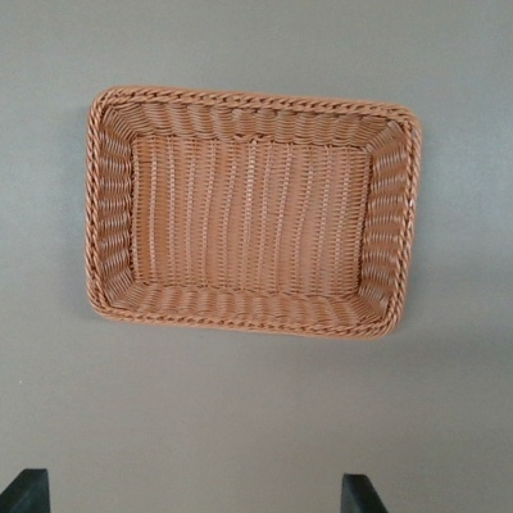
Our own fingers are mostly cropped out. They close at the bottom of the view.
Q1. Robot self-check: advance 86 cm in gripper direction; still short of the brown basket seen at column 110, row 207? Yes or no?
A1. No

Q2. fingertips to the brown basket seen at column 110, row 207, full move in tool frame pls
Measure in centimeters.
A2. 11.9 cm to the left, then 14.5 cm up, then 39.9 cm forward

